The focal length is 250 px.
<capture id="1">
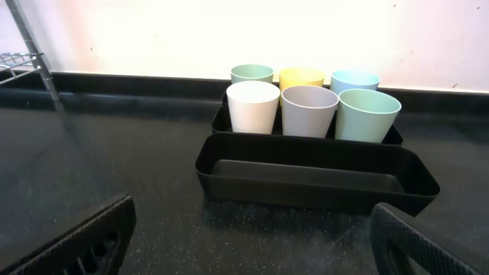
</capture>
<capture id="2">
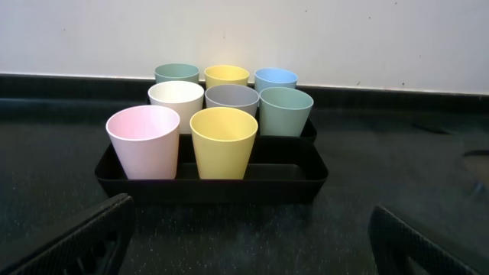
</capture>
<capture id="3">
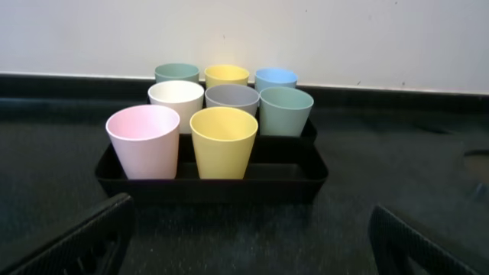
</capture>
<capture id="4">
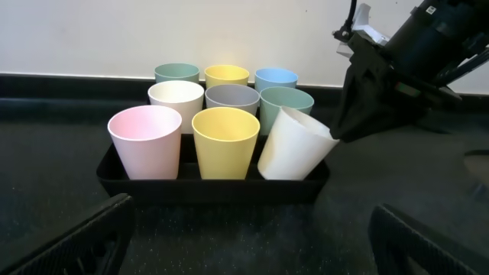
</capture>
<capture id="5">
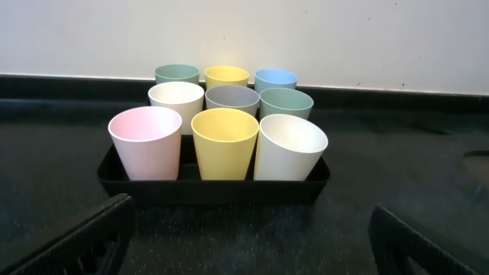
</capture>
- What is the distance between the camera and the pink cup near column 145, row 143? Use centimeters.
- 23.5 centimetres
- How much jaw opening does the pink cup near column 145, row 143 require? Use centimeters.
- 6.6 centimetres
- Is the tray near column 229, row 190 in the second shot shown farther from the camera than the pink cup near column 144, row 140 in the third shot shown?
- Yes
